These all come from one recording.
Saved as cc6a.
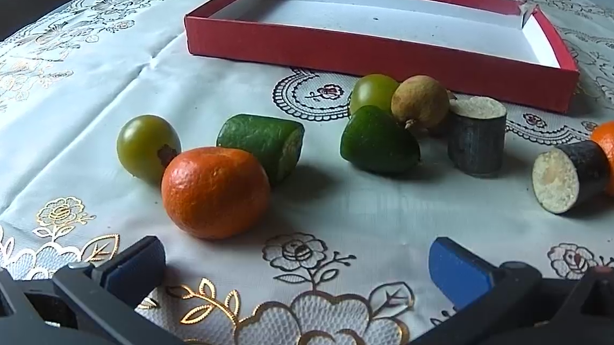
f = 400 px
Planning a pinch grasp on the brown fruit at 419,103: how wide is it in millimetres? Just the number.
30

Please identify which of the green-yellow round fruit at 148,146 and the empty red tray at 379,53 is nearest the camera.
green-yellow round fruit

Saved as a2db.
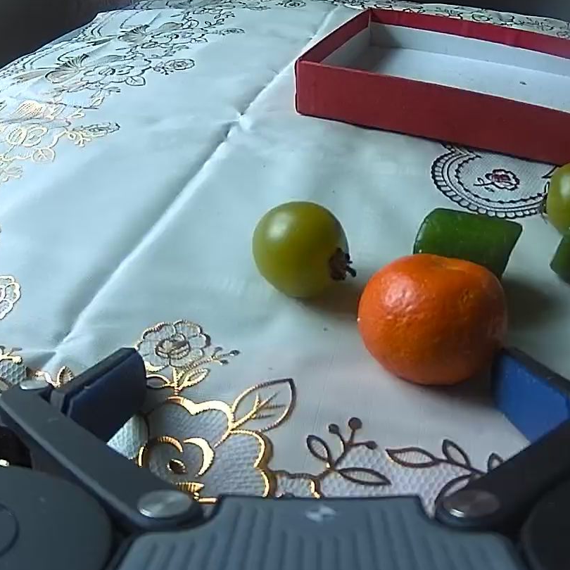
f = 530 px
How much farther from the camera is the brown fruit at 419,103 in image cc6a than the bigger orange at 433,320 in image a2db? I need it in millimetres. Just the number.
59

